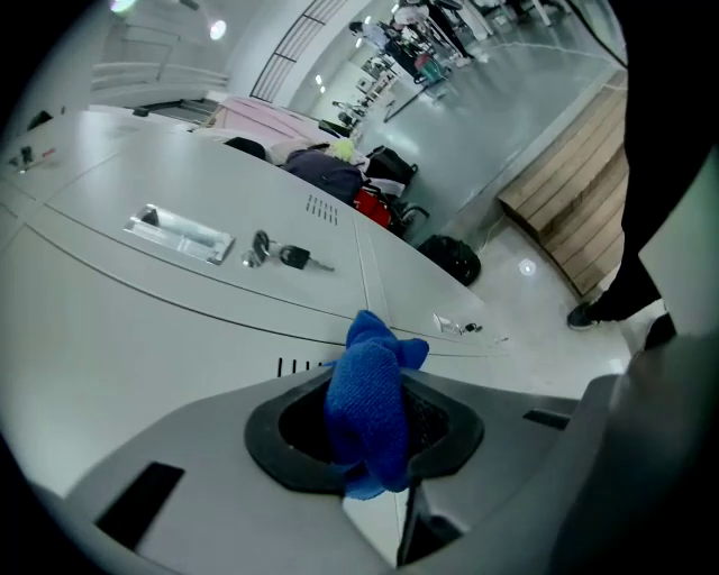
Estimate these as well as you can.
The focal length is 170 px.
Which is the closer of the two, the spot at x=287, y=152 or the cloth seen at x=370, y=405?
The cloth seen at x=370, y=405 is nearer the lens.
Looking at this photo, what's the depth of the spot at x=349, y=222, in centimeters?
Roughly 32.4 centimeters.
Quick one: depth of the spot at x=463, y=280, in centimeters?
It's 98.1 centimeters away.
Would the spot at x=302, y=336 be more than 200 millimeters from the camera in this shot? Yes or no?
No
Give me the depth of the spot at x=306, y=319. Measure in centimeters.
Its depth is about 15.1 centimeters.
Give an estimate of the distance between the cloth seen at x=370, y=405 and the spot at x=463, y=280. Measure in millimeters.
Looks like 1125 millimeters.
